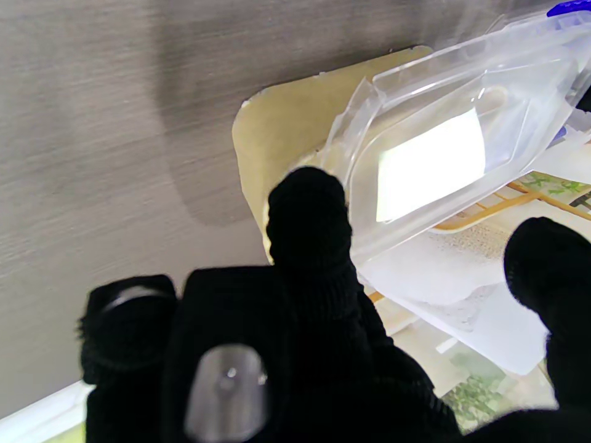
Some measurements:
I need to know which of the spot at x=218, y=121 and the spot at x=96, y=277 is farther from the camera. spot at x=96, y=277
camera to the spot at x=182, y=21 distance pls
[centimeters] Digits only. 13.1
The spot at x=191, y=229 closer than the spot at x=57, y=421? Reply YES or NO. YES
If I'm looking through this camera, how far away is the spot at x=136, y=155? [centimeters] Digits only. 16.7
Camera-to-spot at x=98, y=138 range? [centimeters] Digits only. 15.0
